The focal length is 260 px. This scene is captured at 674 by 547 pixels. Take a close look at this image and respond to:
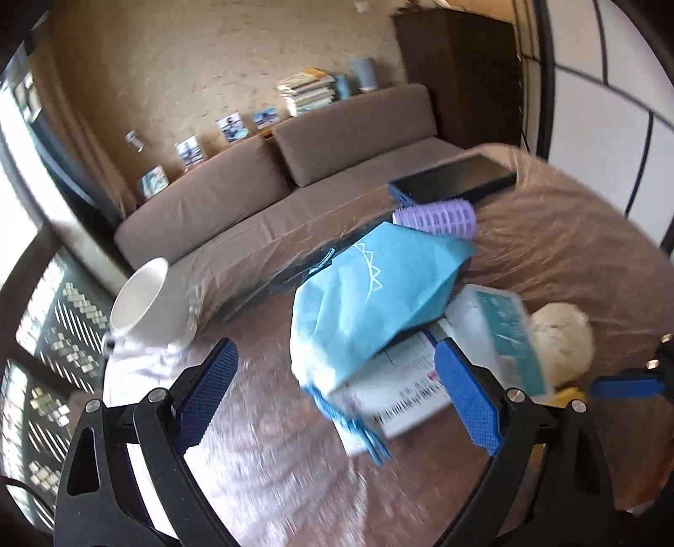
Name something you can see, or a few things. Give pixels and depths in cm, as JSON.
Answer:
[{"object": "blue bag", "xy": [371, 295], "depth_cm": 13.3}]

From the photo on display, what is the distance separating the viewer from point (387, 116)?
1165mm

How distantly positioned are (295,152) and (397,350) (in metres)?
1.184

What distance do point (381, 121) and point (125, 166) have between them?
1414mm

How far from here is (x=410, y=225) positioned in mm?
190

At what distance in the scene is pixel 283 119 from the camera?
48.31 inches

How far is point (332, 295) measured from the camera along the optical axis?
0.458 feet

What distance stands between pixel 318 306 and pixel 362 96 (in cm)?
132.5

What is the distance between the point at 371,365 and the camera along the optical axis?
0.146 metres

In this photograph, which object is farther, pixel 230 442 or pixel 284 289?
pixel 284 289

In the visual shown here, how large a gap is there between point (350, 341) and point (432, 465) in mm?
89

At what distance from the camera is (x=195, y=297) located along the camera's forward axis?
25.8 cm

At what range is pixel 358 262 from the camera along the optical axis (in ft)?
0.469

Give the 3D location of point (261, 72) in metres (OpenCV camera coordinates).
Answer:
(-0.395, -1.103, 1.031)

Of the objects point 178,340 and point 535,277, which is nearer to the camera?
point 535,277

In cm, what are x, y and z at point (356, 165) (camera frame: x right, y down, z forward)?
(11.3, -58.5, 126.9)

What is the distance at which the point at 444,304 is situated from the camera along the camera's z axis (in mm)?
139
